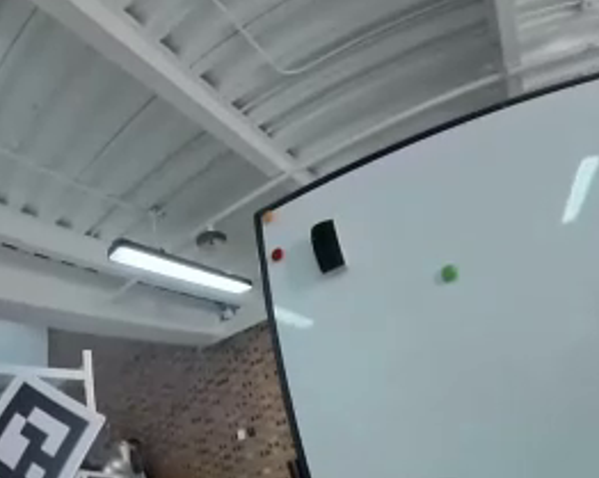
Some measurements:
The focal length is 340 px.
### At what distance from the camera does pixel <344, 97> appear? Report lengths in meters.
Approximately 2.181 m

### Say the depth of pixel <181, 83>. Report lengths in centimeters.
Approximately 181.8 cm

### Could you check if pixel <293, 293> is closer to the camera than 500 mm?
Nope

